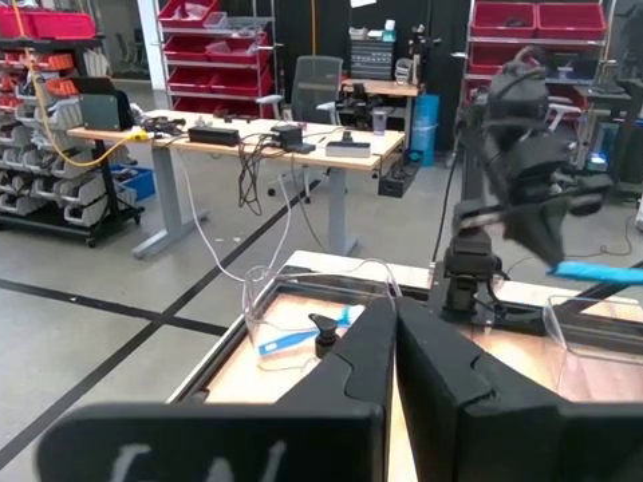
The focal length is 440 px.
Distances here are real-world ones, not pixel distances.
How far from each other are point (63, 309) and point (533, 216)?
2451 mm

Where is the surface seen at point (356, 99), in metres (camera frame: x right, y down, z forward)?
(0.205, -0.796, 2.441)

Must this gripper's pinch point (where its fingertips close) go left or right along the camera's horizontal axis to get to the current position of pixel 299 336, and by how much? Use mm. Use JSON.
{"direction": "left", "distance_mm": 56}

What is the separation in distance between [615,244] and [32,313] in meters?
3.623

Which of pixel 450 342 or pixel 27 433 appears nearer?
pixel 450 342

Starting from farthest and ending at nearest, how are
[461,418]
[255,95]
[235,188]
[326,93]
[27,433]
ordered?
[255,95], [235,188], [326,93], [27,433], [461,418]

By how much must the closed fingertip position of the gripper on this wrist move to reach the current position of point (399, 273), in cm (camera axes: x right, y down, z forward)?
(15.7, 5.3, 84.4)

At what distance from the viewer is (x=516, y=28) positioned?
389.9 centimetres

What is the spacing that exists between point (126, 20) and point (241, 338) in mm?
6178

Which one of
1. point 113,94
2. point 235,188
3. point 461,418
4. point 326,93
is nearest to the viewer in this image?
point 461,418

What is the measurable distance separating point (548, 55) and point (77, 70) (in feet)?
12.188

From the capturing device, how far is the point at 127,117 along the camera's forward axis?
253.7cm

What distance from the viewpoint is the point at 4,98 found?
273.3 centimetres

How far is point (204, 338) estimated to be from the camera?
2099mm

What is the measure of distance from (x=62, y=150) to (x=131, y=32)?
152.90 inches

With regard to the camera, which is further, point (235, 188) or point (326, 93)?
point (235, 188)

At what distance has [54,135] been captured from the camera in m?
2.556

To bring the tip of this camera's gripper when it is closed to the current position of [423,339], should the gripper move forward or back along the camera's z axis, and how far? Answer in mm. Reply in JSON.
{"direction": "back", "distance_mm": 28}

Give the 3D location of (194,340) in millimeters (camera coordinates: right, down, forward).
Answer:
(-591, 472, 2091)

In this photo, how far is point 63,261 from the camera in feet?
9.041

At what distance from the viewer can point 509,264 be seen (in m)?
2.740

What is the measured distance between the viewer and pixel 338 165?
2019 millimetres

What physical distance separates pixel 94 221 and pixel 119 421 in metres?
3.238

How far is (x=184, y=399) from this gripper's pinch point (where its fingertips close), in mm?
613

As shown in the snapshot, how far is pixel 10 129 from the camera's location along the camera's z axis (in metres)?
2.777

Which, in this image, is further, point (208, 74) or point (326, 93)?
point (208, 74)

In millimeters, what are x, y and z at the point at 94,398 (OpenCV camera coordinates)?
(-900, 628, 1786)
